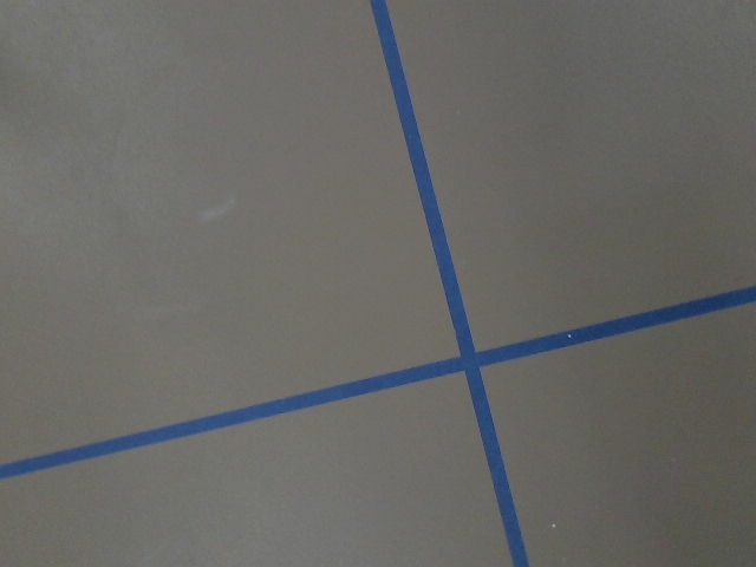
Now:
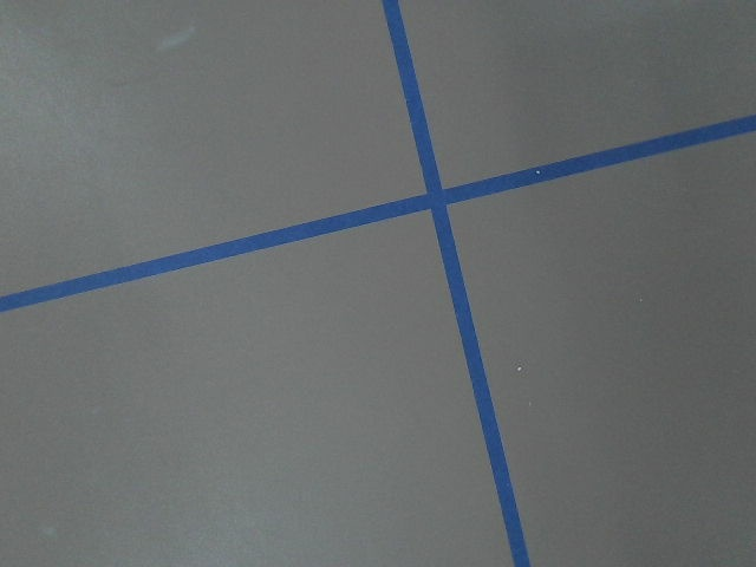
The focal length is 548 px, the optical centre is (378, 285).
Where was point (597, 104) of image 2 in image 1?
[628, 268]
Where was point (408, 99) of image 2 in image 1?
[439, 263]
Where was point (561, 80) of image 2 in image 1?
[592, 245]
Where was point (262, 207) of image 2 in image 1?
[297, 368]
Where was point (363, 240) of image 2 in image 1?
[397, 401]
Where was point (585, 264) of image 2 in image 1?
[619, 426]
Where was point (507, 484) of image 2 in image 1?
out of view
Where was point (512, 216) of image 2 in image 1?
[545, 379]
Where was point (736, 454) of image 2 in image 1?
out of view
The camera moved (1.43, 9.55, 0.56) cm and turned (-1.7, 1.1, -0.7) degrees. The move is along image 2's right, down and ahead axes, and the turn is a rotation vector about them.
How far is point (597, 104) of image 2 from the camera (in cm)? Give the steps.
Same point in image 1: (628, 268)
Lens distortion: small
With the camera's turn undone = (628, 268) rotated by (1.7, -1.1, 0.7) degrees = (616, 255)
Parallax in y = 255 − 104 = 151 px
Pixels from centre = 255 − 285 = -30 px
Depth = (focal length × move down − pixels from centre × move ahead) ÷ parallax = (548 × 9.55 − (-30) × 0.56) ÷ 151 = (5233.4 − (-16.8)) ÷ 151 = 5250.2 ÷ 151 = 34.8 cm
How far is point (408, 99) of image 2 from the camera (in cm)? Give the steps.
Same point in image 1: (439, 263)
Lens distortion: small
With the camera's turn undone = (439, 263) rotated by (1.7, -1.1, 0.7) degrees = (429, 247)
Parallax in y = 247 − 99 = 148 px
Pixels from centre = 247 − 285 = -38 px
Depth = (focal length × move down − pixels from centre × move ahead) ÷ parallax = (548 × 9.55 − (-38) × 0.56) ÷ 148 = (5233.4 − (-21.28)) ÷ 148 = 5254.68 ÷ 148 = 35.5 cm
